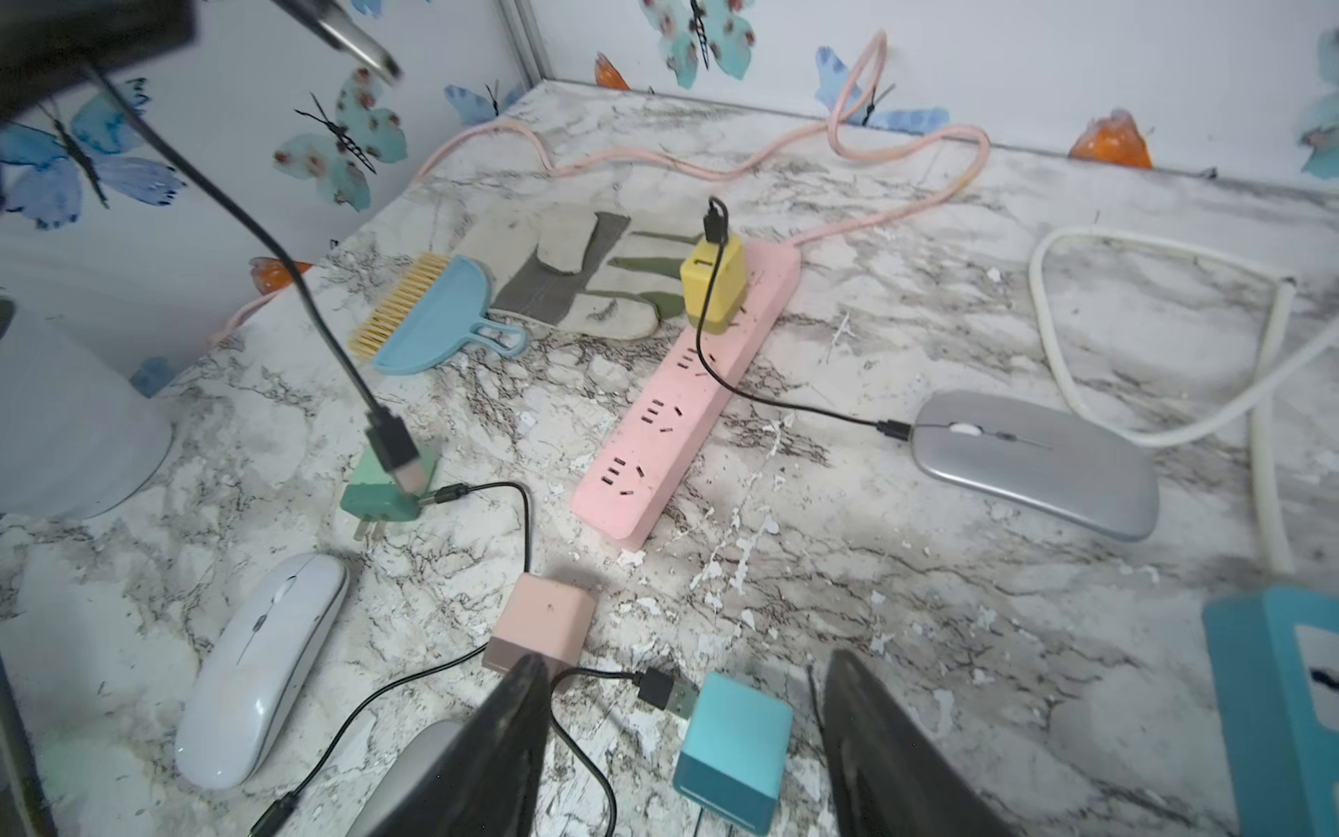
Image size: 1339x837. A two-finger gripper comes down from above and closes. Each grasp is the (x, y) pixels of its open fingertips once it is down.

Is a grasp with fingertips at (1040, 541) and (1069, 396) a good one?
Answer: Yes

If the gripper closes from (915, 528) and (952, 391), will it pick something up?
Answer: No

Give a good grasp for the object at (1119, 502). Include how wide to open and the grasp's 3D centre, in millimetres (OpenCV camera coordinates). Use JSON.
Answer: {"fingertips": [[1020, 533], [1055, 393]], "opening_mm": 89, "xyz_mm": [199, 21, 254]}

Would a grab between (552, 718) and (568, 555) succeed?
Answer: Yes

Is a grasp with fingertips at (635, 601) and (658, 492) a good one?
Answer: No

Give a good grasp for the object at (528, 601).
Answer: [[576, 706], [606, 577]]

